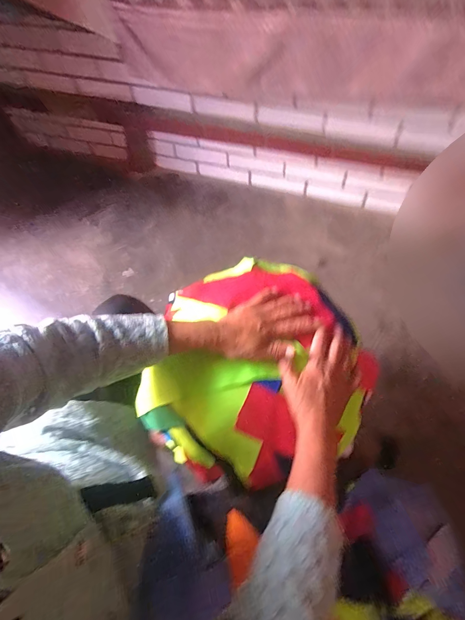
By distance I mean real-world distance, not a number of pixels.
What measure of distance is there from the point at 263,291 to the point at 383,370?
1.951 feet

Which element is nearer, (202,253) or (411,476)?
(411,476)

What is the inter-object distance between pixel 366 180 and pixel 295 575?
117.3 cm

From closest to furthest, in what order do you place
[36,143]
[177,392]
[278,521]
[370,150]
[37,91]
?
[278,521] → [177,392] → [370,150] → [37,91] → [36,143]

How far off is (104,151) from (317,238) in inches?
42.00

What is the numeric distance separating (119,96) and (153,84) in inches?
7.27

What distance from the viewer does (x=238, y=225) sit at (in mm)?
1165

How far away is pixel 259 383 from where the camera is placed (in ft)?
1.323

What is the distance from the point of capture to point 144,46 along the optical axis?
862 mm

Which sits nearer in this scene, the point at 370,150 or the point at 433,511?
the point at 433,511

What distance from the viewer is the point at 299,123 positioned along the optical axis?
96.3 centimetres

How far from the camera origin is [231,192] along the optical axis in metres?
1.208

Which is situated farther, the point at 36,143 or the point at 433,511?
the point at 36,143

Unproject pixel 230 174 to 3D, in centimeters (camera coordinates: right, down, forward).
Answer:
(-0.9, -56.2, 118.3)

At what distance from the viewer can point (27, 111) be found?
47.47 inches

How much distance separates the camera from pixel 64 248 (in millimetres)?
1146

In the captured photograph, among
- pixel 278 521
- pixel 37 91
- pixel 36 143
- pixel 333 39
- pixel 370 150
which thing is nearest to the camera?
pixel 278 521

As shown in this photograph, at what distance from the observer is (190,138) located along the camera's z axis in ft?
3.657

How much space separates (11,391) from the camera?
285 millimetres

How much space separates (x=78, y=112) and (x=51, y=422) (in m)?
1.285

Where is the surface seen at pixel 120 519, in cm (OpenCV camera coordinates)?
(-13.4, 25.0, 34.1)

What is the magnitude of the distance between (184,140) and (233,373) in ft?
3.493

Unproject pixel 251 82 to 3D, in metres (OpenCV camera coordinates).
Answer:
(0.059, -0.693, 0.871)
